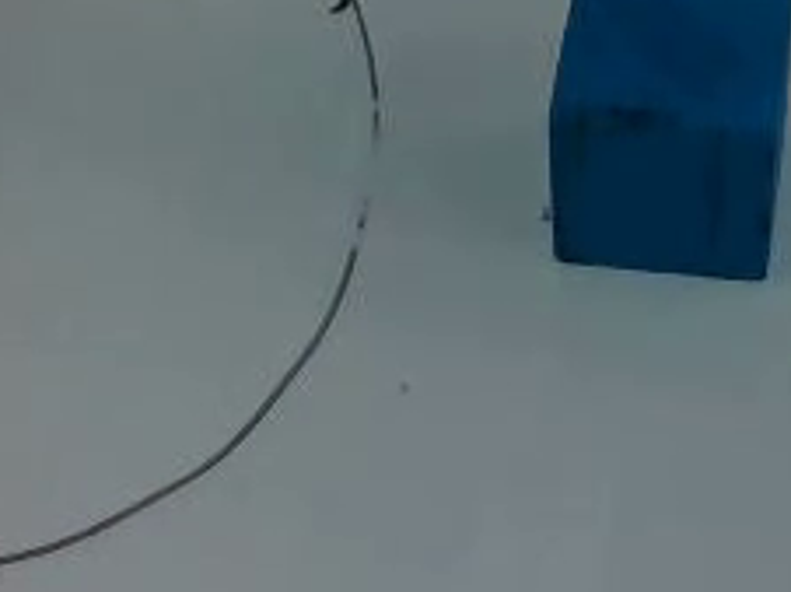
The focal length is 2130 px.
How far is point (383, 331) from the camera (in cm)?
47.2
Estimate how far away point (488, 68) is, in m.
0.53
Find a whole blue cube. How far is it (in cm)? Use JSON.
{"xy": [666, 127], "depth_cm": 44.2}
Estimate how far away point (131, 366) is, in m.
0.47
